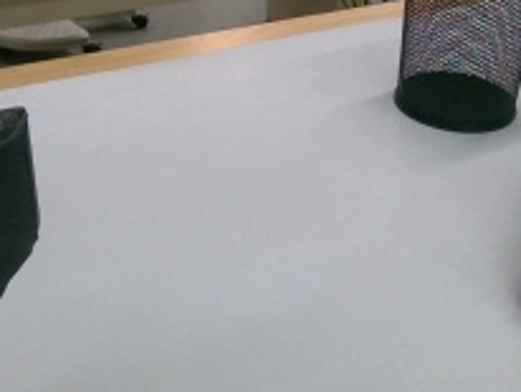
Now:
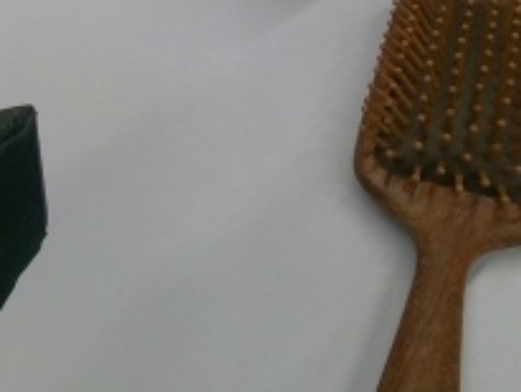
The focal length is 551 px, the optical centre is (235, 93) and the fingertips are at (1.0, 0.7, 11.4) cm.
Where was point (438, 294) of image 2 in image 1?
out of view
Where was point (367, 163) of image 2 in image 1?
out of view
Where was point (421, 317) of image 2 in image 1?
out of view
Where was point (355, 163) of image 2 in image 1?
out of view
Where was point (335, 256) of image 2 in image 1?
[507, 361]
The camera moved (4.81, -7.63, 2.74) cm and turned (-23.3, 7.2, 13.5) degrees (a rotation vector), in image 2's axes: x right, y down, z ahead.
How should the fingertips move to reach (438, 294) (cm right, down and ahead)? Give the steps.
Match in image 1: out of view, so can't triangulate
Depth by eye ≈ 18.3 cm
Right of the camera = (x − centre x) × depth ÷ focal length = (438 − 235) × 18.3 ÷ 551 = 6.7 cm
Down from the camera = (y − centre y) × depth ÷ focal length = (294 − 93) × 18.3 ÷ 551 = 6.7 cm
Offset = (right, down, depth) − fingertips = (6.7, 6.7, 18.3) − (1.0, 0.7, 11.4) = (5.7, 6.0, 6.9) cm
Between the fingers? no
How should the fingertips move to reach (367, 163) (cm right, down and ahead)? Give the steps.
Match in image 1: out of view, so can't triangulate
Depth by eye ≈ 21.8 cm
Right of the camera = (x − centre x) × depth ÷ focal length = (367 − 235) × 21.8 ÷ 551 = 5.2 cm
Down from the camera = (y − centre y) × depth ÷ focal length = (163 − 93) × 21.8 ÷ 551 = 2.8 cm
Offset = (right, down, depth) − fingertips = (5.2, 2.8, 21.8) − (1.0, 0.7, 11.4) = (4.2, 2.1, 10.4) cm
Between the fingers? no
